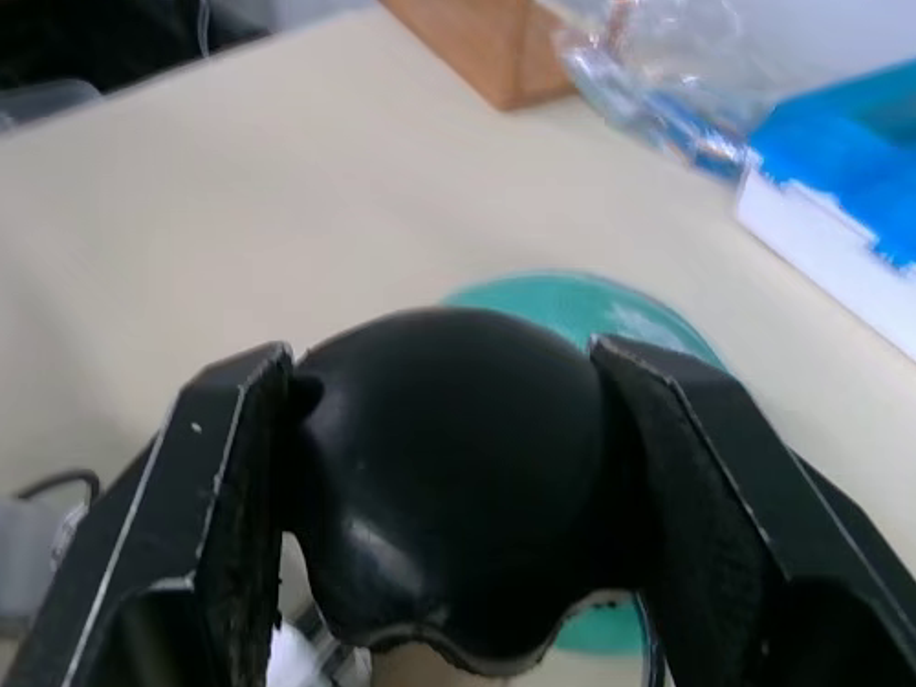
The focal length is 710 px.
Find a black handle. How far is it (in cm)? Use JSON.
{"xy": [444, 486], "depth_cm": 7.3}
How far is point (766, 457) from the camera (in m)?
0.063
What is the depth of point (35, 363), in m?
0.496
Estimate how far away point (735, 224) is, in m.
0.549
